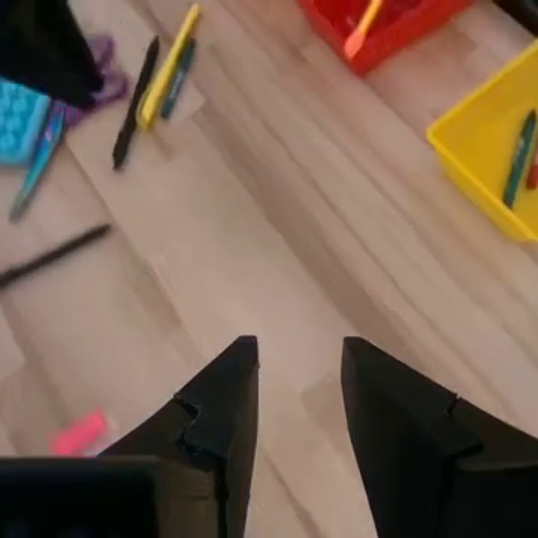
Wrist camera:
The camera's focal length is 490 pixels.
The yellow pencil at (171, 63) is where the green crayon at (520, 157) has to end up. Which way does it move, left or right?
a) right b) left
b

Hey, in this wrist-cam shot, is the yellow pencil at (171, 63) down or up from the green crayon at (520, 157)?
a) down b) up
b

